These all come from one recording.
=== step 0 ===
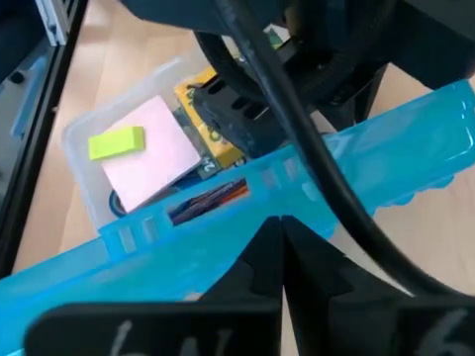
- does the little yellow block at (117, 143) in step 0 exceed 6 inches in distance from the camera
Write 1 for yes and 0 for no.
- 1
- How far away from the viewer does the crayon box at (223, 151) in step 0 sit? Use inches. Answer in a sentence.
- The depth of the crayon box at (223, 151) in step 0 is 10 inches.
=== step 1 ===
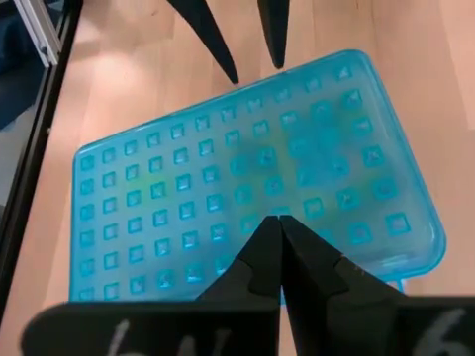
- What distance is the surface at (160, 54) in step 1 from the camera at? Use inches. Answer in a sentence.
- The surface at (160, 54) in step 1 has a depth from the camera of 13 inches.
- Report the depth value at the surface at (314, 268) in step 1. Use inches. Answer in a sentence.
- Relative to the camera, the surface at (314, 268) in step 1 sits at a depth of 3 inches.
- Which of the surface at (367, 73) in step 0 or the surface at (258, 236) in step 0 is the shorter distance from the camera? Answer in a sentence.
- The surface at (367, 73) in step 0 and the surface at (258, 236) in step 0 differ in depth, and the closer of them is the surface at (258, 236) in step 0.
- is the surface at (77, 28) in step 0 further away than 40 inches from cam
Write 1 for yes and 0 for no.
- 0
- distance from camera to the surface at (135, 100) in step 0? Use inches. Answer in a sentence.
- The range from the camera to the surface at (135, 100) in step 0 is 13 inches.
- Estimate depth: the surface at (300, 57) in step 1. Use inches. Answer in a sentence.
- Looking through the camera, the surface at (300, 57) in step 1 is about 10 inches away.
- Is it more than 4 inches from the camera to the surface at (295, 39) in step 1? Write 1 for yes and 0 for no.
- 1
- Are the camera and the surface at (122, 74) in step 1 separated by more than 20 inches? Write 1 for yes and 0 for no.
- 0
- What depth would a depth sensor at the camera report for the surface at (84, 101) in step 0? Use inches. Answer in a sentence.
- The surface at (84, 101) in step 0 sits 14 inches from the camera.
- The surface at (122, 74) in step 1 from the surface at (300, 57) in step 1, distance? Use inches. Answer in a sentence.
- The straight-line distance between the surface at (122, 74) in step 1 and the surface at (300, 57) in step 1 is 7 inches.
